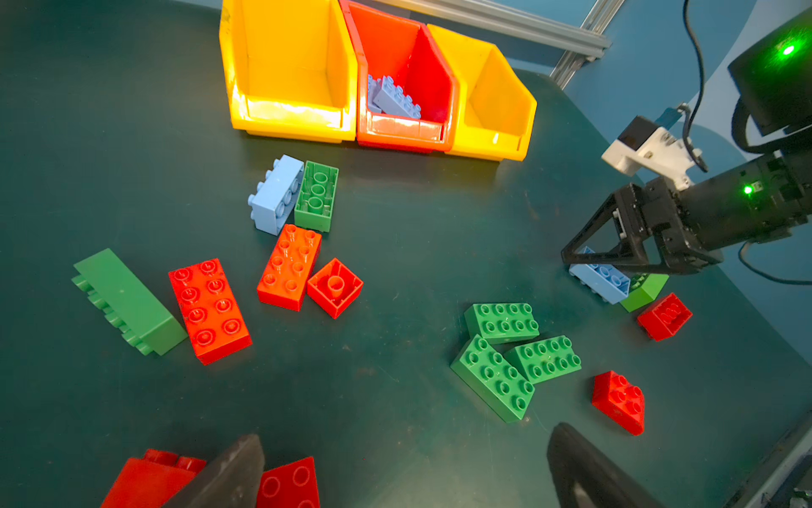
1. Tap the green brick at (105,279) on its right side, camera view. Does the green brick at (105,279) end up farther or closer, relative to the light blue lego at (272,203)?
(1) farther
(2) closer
1
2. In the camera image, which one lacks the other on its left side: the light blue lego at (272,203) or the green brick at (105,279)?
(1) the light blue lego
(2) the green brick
2
